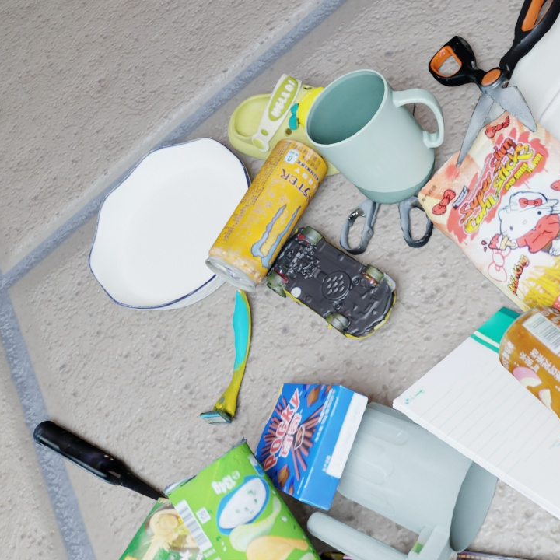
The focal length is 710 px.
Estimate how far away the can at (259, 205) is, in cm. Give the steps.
Edge pixels: (308, 145), (227, 280)
True size across the view ~ 15.2 cm
Size in pixels = sqrt((308 - 227)**2 + (280 - 145)**2) = 157 px
Depth = focal length * true size / size in pixels = 710 * 15.2 / 157 = 68.7 cm
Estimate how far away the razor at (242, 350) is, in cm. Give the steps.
Edge pixels: (246, 295), (209, 423)
True size across the view ~ 13.0 cm
Size in pixels = sqrt((246 - 209)**2 + (423 - 295)**2) = 133 px
Depth = focal length * true size / size in pixels = 710 * 13.0 / 133 = 69.4 cm
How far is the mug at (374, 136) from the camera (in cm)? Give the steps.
Edge pixels: (308, 114), (434, 162)
True size across the view ~ 12.2 cm
Size in pixels = sqrt((434 - 308)**2 + (162 - 114)**2) = 135 px
Depth = focal length * true size / size in pixels = 710 * 12.2 / 135 = 64.2 cm
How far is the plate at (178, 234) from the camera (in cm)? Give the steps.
Edge pixels: (169, 146), (168, 309)
True size across the view ~ 17.8 cm
Size in pixels = sqrt((169 - 168)**2 + (309 - 146)**2) = 163 px
Depth = focal length * true size / size in pixels = 710 * 17.8 / 163 = 77.5 cm
